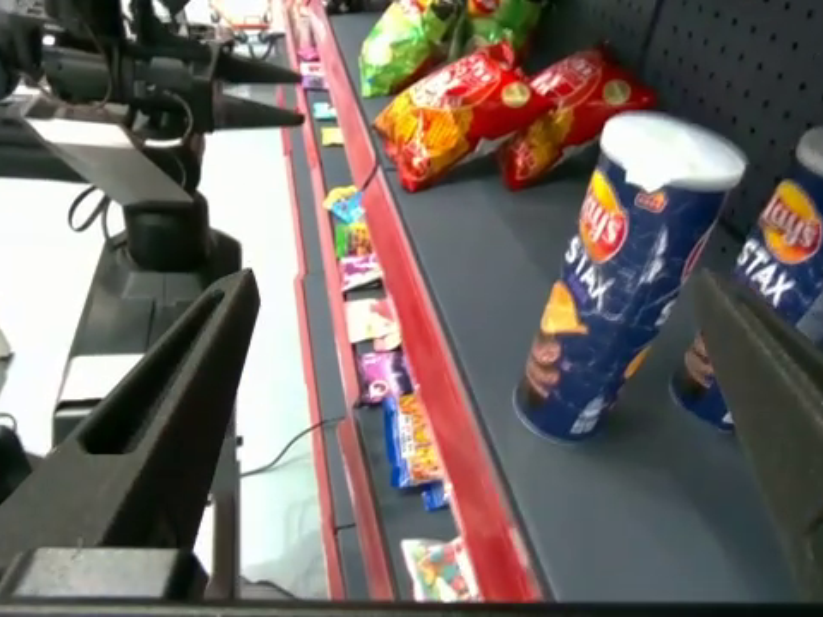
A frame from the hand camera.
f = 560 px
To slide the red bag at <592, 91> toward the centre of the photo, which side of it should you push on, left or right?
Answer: right
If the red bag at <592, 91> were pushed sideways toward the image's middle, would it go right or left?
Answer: left
